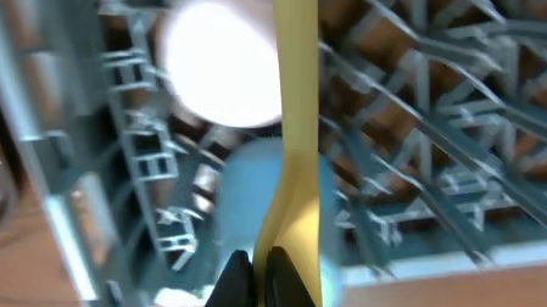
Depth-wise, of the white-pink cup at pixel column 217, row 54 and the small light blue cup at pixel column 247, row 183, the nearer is the white-pink cup.
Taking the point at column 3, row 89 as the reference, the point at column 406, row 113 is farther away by 10.2 centimeters.
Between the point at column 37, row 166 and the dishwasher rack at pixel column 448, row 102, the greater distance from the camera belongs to the dishwasher rack at pixel column 448, row 102.
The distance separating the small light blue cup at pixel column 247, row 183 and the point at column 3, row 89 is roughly 12.5 centimeters.
